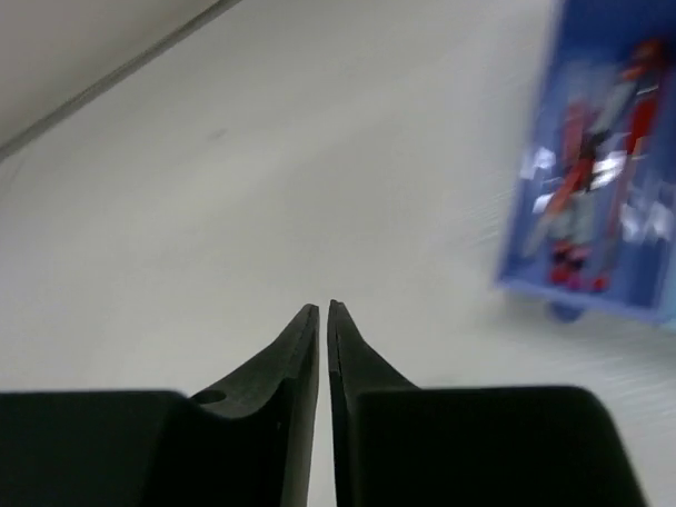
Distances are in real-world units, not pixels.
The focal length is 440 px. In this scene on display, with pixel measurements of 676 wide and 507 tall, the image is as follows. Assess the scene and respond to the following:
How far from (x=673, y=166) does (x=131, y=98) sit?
19.32 inches

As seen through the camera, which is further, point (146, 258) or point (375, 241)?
point (146, 258)

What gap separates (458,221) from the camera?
311mm

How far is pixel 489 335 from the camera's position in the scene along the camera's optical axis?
11.56 inches

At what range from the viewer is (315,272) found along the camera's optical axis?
0.35m

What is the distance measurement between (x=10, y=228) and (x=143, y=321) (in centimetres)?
27.2

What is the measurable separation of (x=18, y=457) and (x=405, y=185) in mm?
316

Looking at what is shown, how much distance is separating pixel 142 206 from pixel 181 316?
12.7cm

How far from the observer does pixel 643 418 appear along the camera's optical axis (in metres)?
0.25

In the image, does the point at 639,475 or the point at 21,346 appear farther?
the point at 21,346

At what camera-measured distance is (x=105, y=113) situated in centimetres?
49.5

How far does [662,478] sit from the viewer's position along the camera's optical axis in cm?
24.5

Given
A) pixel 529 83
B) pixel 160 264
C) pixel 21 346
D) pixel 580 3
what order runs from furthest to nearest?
pixel 21 346
pixel 160 264
pixel 529 83
pixel 580 3

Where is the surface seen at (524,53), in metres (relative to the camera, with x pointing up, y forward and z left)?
(0.140, 0.306, -0.131)

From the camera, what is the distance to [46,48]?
453 mm

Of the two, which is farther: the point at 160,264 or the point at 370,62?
the point at 160,264

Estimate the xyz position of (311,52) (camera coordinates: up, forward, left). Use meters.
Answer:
(0.175, 0.383, 0.023)

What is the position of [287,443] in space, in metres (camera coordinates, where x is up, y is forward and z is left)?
(-0.026, 0.060, 0.007)

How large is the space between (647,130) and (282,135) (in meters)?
0.27

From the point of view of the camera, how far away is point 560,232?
27.3 cm

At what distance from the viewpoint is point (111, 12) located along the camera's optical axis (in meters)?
0.43

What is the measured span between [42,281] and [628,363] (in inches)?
22.68

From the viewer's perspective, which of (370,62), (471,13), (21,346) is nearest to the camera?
(471,13)
